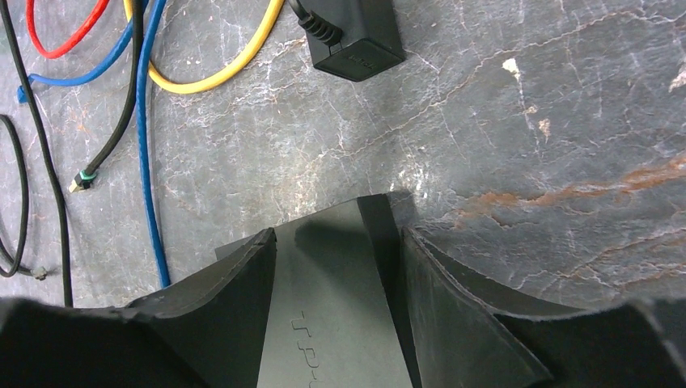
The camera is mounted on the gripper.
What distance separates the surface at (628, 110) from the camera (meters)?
Roughly 0.107 m from the viewpoint.
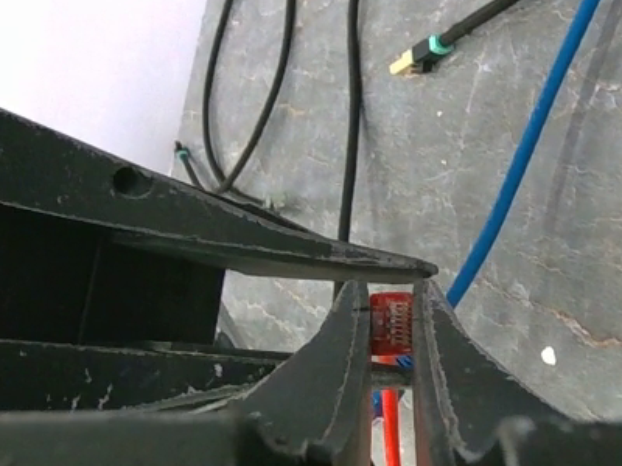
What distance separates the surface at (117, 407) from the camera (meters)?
Roughly 0.161 m from the viewpoint.
